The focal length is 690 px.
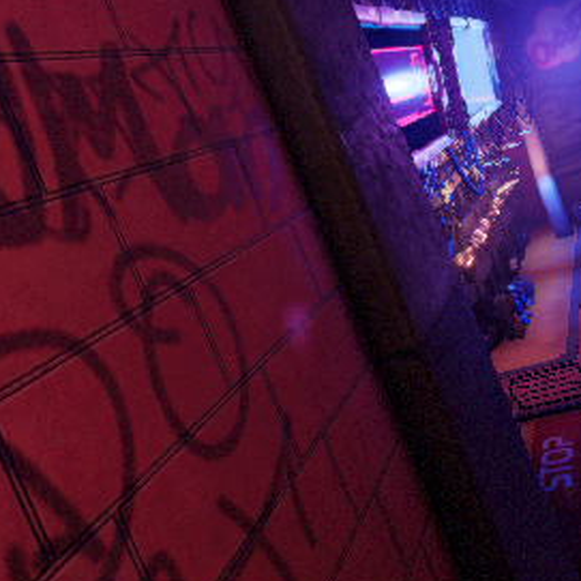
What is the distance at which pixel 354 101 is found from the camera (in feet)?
14.0

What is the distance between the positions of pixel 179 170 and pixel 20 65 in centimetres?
81

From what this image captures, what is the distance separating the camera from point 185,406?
2827mm

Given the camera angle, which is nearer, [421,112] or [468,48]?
[421,112]

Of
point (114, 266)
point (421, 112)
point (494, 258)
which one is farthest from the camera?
point (494, 258)

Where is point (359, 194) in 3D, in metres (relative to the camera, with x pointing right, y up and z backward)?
(0.41, 0.58, -3.95)

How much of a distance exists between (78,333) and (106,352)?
0.13 m

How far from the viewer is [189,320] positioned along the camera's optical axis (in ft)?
9.70

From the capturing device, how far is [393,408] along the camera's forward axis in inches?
171

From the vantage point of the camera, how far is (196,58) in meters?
3.44

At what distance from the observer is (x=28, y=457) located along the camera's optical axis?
88.3 inches

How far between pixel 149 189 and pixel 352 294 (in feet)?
5.40

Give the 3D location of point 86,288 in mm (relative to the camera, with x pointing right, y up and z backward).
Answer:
(-674, 37, -2548)

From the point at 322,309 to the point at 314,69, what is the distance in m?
1.37

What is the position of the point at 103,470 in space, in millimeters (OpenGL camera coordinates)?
(-559, -536, -2452)

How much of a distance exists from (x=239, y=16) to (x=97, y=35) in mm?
1231

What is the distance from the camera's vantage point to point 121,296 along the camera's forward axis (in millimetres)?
2672

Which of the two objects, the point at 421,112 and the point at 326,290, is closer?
the point at 326,290

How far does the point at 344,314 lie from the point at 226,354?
3.84 feet

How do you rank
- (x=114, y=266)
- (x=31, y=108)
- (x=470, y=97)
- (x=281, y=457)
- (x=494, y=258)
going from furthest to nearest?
(x=494, y=258), (x=470, y=97), (x=281, y=457), (x=114, y=266), (x=31, y=108)

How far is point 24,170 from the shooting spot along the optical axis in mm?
2431

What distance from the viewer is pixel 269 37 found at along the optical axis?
3838 mm
